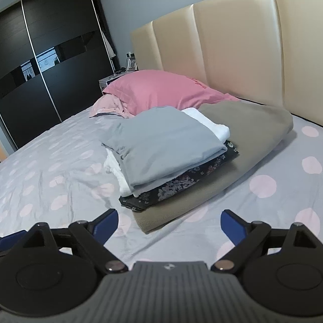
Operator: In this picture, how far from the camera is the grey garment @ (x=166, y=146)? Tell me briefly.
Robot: The grey garment @ (x=166, y=146) sits about 15.2 inches away.
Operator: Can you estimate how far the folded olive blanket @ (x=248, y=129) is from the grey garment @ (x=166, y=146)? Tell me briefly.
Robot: Straight line: 9.8 inches.
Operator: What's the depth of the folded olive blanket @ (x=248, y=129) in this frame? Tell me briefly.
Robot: It's about 18.5 inches away.
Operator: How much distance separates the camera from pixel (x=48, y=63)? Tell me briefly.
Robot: It's 71.0 inches away.
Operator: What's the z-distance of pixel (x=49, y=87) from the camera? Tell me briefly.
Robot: 76.5 inches or so.
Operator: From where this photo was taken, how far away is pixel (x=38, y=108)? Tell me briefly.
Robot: Roughly 77.6 inches from the viewpoint.
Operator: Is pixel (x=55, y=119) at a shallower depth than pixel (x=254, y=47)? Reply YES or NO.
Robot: NO
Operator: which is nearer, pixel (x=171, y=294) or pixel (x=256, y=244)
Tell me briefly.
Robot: Pixel (x=171, y=294) is nearer the lens.
